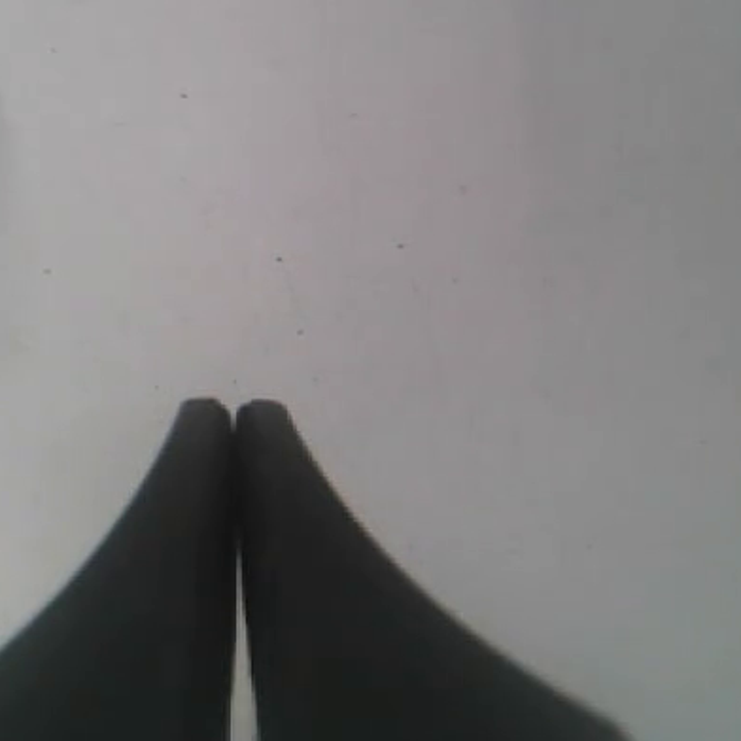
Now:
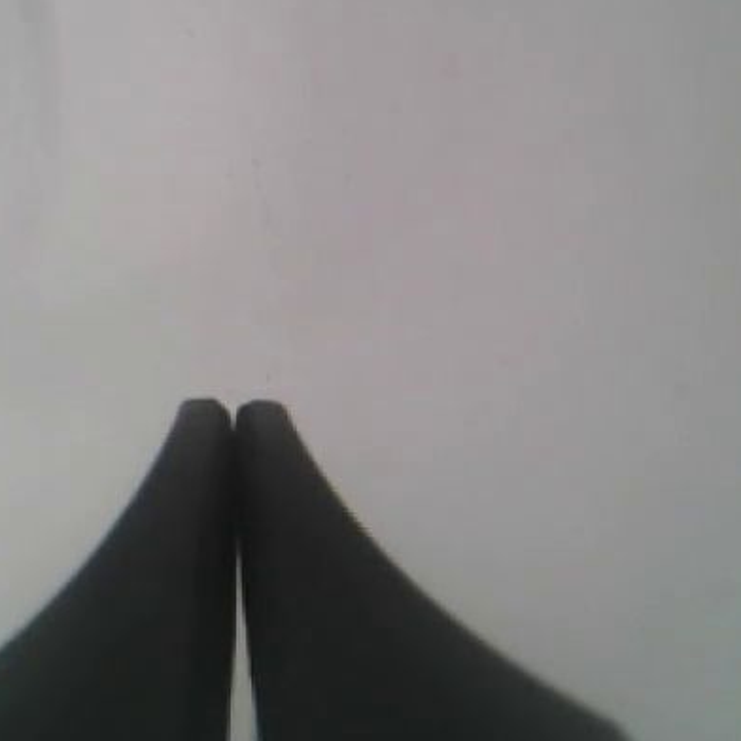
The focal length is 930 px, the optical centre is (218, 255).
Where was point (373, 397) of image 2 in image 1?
[443, 535]
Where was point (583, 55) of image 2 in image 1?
[733, 112]
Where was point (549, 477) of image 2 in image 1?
[666, 615]
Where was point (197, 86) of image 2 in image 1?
[194, 175]
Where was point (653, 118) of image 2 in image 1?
out of view
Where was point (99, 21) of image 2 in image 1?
[53, 99]
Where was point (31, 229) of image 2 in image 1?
out of view
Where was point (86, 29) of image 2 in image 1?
[36, 109]
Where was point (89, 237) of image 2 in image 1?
[70, 363]
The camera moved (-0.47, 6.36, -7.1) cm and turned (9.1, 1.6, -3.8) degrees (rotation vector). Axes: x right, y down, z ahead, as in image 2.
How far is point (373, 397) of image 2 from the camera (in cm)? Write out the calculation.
Same point in image 1: (443, 535)
Lens distortion: small
Corrected for the turn = (443, 535) rotated by (-9.1, -1.6, 3.8) degrees = (404, 718)
Disparity in y = 718 − 397 = 321 px
Pixels from centre = 718 − 255 = 463 px
Depth = (focal length × move down − pixels from centre × move ahead) ÷ disparity = (930 × 6.36 − 463 × (-7.1)) ÷ 321 = (5914.8 − (-3287.3)) ÷ 321 = 9202.1 ÷ 321 = 28.7 cm
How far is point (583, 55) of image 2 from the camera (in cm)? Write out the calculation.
Same point in image 1: (733, 112)
Lens distortion: small
Corrected for the turn = (733, 112) rotated by (-9.1, -1.6, 3.8) degrees = (699, 294)
Disparity in y = 294 − 55 = 239 px
Pixels from centre = 294 − 255 = 39 px
Depth = (focal length × move down − pixels from centre × move ahead) ÷ disparity = (930 × 6.36 − 39 × (-7.1)) ÷ 239 = (5914.8 − (-276.9)) ÷ 239 = 6191.7 ÷ 239 = 25.9 cm
